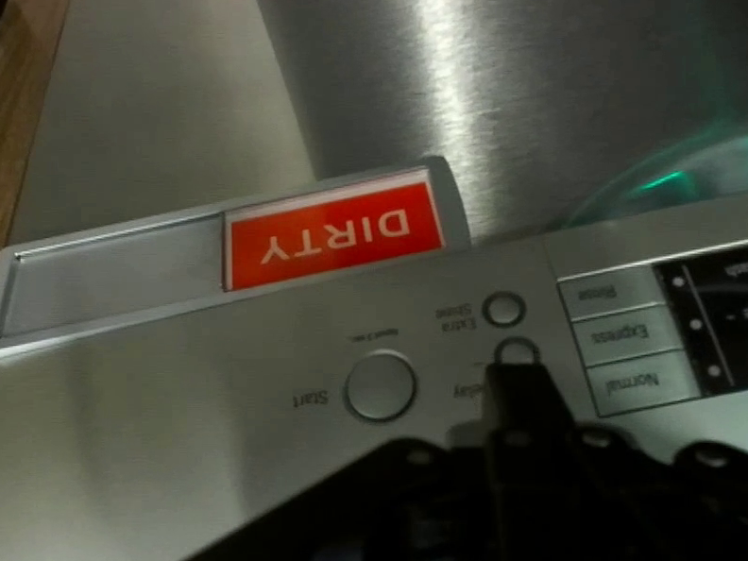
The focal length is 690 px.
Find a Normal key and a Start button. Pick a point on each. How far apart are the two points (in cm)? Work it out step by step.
Normal key: pixel (639, 383), depth ≈ 19.6 cm
Start button: pixel (381, 386), depth ≈ 20.6 cm
Gap in the image plane ≈ 7.3 cm
Depth gap = 20.6 - 19.6 = 1.0 cm
Straight-line distance = sqrt(gap in the image plane^2 + depth gap^2) = sqrt(7.3^2 + 1.0^2) = 7.4 cm
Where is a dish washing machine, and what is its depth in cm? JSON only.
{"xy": [535, 109], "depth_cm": 28.3}
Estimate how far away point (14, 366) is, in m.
0.234
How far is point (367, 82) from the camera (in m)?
0.309
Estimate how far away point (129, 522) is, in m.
0.198
